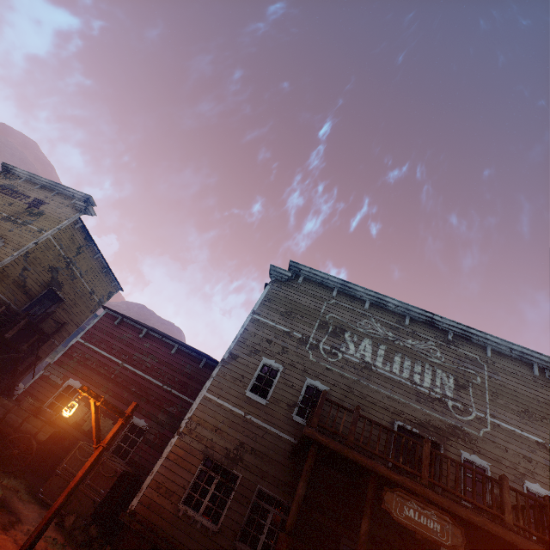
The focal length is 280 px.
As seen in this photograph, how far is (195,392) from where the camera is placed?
13516 millimetres

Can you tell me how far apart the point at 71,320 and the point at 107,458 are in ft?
48.9

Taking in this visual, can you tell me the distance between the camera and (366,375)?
458 inches

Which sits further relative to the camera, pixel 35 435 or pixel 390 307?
pixel 390 307

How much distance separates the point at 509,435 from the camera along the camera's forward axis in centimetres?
1044

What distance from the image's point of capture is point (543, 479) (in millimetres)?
9602

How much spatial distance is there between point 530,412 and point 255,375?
11.2 m

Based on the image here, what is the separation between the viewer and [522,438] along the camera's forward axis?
1040 centimetres

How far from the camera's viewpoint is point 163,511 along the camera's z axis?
27.7 feet

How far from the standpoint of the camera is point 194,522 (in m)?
8.33

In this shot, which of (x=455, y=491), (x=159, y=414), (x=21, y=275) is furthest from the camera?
(x=21, y=275)

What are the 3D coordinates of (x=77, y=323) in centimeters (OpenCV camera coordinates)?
(-1552, 382, 2164)

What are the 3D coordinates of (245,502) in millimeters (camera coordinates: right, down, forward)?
(-939, 7200, 8711)

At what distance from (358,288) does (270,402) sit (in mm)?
7175

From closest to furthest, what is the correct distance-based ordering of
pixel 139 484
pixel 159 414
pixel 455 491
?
1. pixel 455 491
2. pixel 139 484
3. pixel 159 414

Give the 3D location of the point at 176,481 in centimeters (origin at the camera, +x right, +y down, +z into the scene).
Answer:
(-320, 672, 894)

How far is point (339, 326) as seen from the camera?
1305 cm

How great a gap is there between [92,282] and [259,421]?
1842cm

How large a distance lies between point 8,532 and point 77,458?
11.8 feet

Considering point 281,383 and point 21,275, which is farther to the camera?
point 21,275

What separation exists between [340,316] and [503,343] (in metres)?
7.42

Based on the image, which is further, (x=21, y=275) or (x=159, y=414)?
(x=21, y=275)

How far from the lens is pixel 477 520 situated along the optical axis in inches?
246
